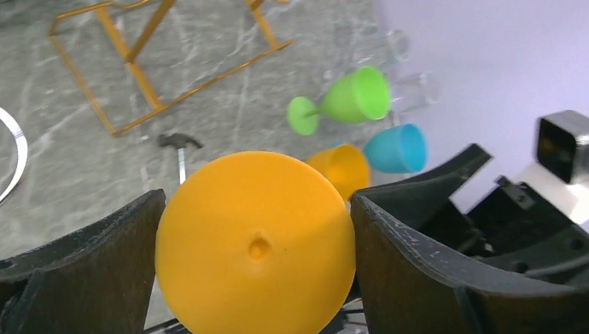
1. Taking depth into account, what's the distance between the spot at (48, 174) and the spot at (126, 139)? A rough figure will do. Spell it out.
Ten centimetres
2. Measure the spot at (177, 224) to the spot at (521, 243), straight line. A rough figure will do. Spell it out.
Twenty-four centimetres
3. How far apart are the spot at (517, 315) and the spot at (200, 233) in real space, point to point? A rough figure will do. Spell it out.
Ten centimetres
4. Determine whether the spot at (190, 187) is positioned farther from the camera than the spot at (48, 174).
No
